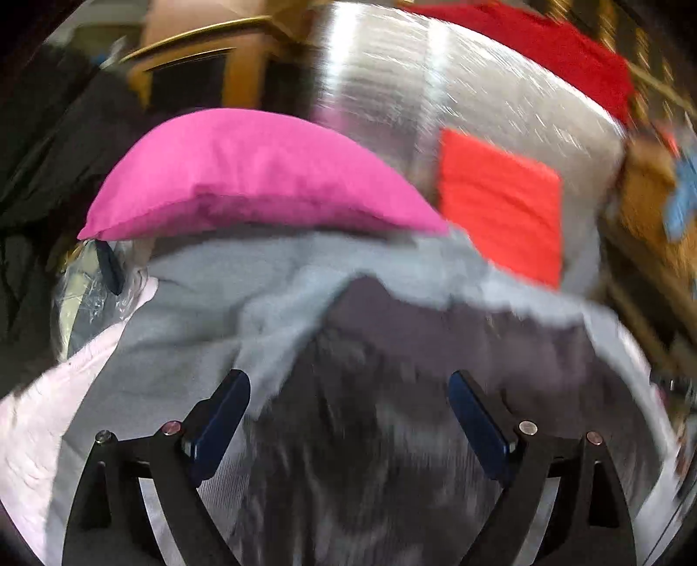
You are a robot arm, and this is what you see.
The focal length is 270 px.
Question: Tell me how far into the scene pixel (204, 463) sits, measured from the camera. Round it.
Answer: 0.06 metres.

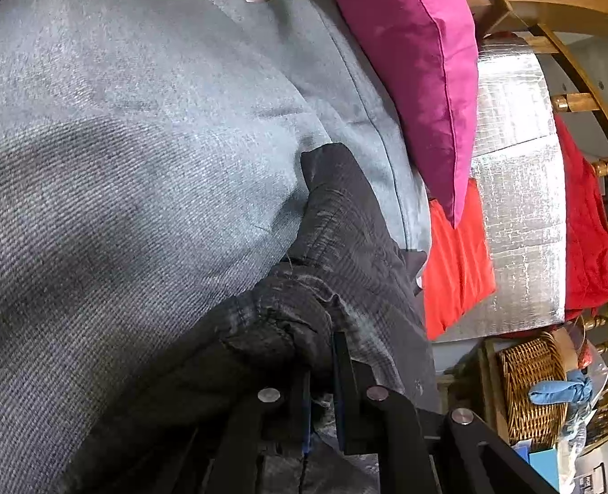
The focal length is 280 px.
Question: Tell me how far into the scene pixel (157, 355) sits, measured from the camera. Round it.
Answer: 0.07 metres.

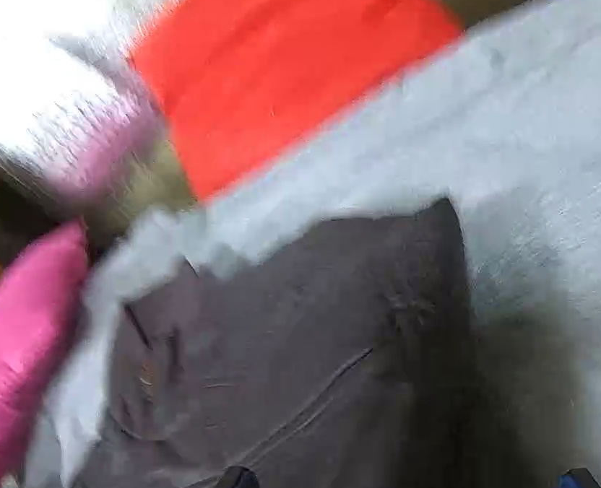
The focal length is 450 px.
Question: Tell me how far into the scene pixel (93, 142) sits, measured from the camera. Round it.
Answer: 0.79 metres.

